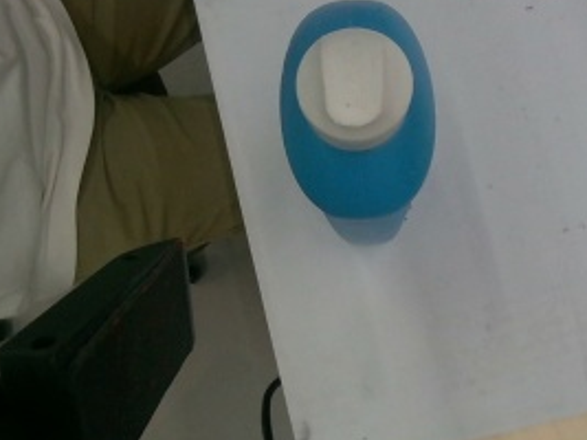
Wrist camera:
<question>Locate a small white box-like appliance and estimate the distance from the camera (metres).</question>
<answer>The camera can't see the small white box-like appliance from here.</answer>
